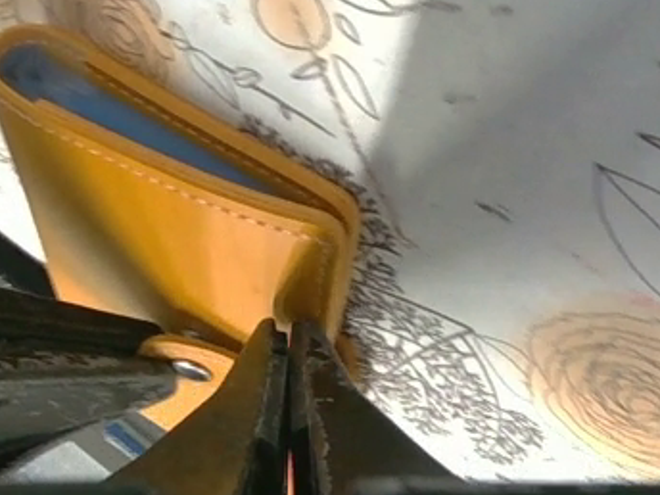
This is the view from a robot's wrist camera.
Q: Is distance camera to the surface at [543, 277] smaller than 9 centimetres?
A: no
Q: Along the viewing direction, how far away is the surface at [553, 332]? A rough figure will do. Say it as you would aloud.
A: thirteen centimetres
Q: What's the camera depth reading for the surface at [242, 300]? A rough figure will do. Say it as you would aloud.
A: fifteen centimetres
